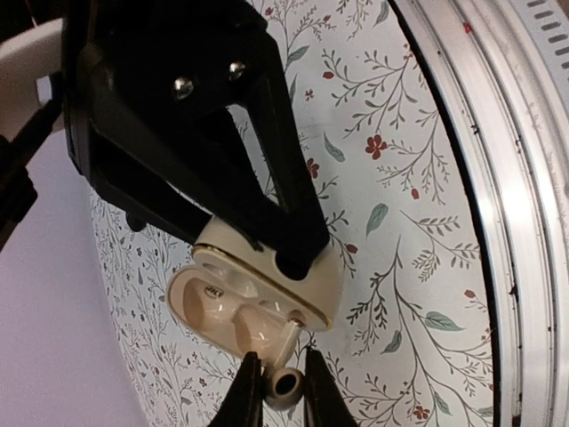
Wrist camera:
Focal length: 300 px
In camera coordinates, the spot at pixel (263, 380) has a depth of seventy-six millimetres.
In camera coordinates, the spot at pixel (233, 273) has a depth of ninety-one millimetres.
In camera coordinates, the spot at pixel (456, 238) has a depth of one hundred ninety-six millimetres.
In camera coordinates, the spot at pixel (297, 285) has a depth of eighty-nine millimetres.
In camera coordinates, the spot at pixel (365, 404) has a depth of two hundred forty-two millimetres.
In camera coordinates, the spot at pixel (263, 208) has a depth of eighty-four millimetres.
